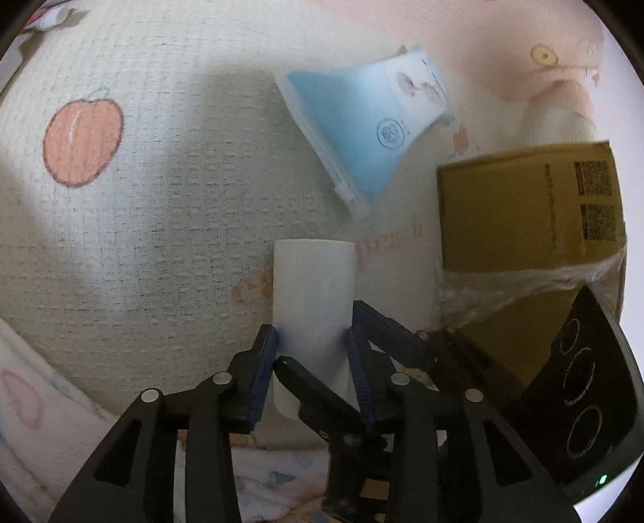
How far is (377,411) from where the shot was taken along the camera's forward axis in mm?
65

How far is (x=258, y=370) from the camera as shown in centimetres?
8.2

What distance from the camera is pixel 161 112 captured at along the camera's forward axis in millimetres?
82

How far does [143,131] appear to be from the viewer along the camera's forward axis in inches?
3.12

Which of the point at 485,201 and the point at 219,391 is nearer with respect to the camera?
the point at 219,391

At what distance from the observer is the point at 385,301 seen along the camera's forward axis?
15.9 cm

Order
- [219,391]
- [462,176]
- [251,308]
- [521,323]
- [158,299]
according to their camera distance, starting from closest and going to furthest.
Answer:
[219,391] → [158,299] → [251,308] → [521,323] → [462,176]

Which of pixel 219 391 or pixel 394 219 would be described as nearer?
pixel 219 391

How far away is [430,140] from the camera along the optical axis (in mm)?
174

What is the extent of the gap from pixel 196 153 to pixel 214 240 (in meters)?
0.041

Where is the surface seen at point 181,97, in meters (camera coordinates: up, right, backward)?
(0.079, -0.066, -0.085)

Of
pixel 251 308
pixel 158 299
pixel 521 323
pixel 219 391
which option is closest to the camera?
pixel 219 391

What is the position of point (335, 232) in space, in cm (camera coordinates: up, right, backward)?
(1.6, 0.7, -13.5)

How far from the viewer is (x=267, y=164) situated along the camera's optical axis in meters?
0.113

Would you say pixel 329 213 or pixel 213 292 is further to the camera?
pixel 329 213

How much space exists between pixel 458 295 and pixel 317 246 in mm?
150

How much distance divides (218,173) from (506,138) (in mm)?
415

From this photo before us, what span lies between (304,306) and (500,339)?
0.547 ft

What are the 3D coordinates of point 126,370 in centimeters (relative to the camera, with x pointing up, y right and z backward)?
(-5.2, -9.3, -8.3)

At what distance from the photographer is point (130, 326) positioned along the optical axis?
0.085 meters

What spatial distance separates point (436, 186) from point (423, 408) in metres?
0.173

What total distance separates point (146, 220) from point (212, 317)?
0.053m

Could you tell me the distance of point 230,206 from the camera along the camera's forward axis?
0.346 feet
